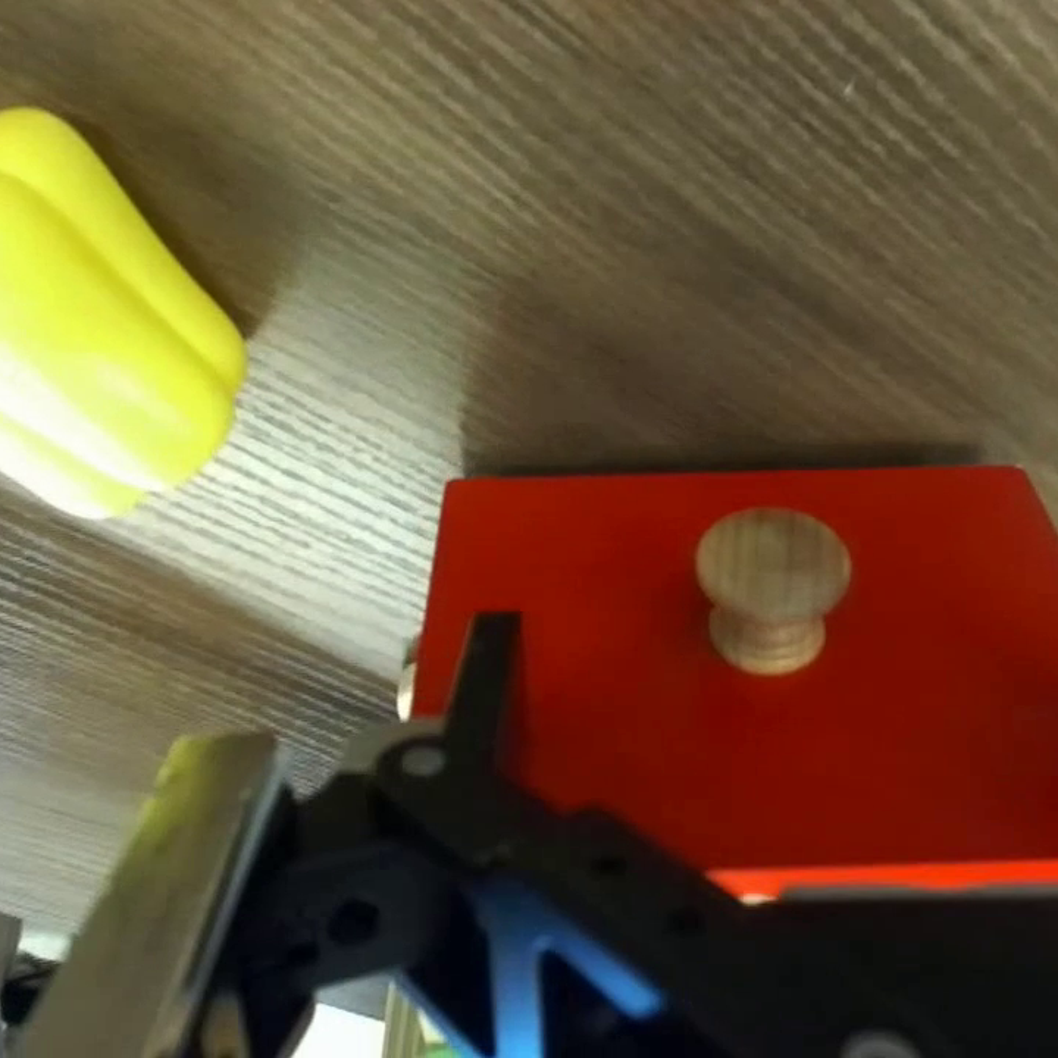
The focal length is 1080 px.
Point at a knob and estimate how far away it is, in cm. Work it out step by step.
Pixel: (773, 581)
Opposite edges: (772, 507), (772, 676)
Size in the image = 676 - 507 = 169 px
True size ~ 2.7 cm
Depth = focal length * true size / size in the image = 1080 * 2.7 / 169 = 17.3 cm
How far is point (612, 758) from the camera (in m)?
0.160
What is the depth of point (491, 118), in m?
0.182
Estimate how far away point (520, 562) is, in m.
0.196
